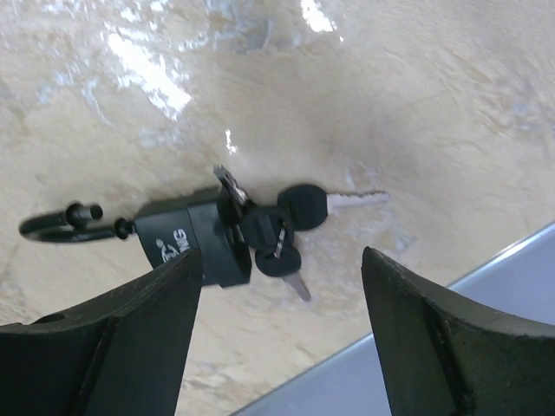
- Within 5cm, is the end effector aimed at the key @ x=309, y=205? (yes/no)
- yes
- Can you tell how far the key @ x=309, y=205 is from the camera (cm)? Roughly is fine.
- about 18cm
